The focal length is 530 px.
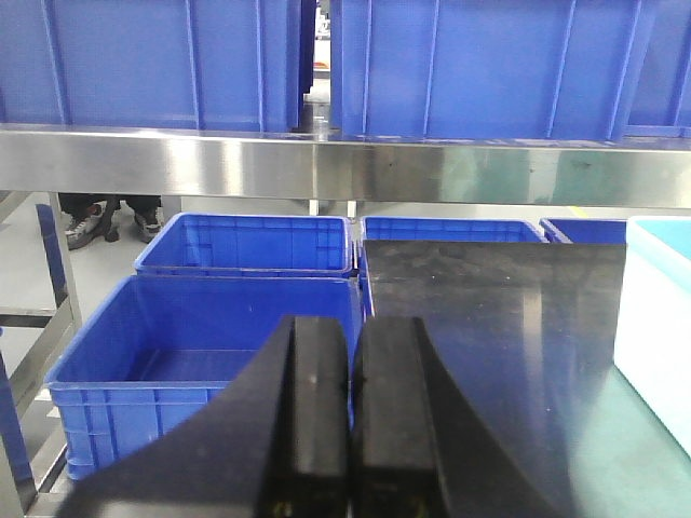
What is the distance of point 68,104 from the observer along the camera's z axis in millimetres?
553

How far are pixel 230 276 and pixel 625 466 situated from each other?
911mm

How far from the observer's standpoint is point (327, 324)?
0.117 meters

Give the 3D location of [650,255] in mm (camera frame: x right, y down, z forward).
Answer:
(184, 12, 312)

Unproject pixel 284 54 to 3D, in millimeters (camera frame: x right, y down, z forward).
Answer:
(-49, -181, 535)

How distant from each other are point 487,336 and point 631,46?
358 millimetres

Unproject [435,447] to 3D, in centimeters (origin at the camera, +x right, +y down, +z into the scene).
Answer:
(1.5, 3.1, 7.7)

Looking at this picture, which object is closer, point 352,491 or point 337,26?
point 352,491

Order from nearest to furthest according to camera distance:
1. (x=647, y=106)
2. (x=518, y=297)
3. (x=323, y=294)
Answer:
(x=518, y=297) → (x=647, y=106) → (x=323, y=294)

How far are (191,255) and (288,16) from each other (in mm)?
853

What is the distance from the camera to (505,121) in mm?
582

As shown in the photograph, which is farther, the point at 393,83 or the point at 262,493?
the point at 393,83

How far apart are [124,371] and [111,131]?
2.238ft

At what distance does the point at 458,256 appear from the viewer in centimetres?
57.9

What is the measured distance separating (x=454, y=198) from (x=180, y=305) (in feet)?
2.538

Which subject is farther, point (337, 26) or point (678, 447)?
point (337, 26)

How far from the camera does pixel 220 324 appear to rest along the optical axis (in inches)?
45.94

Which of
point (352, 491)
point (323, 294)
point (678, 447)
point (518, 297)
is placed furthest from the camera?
point (323, 294)

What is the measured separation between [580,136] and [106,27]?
508 mm

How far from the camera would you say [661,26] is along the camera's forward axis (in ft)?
1.941

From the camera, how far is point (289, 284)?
1116 millimetres

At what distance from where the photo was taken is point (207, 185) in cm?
51.9

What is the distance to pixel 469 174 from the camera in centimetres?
51.6
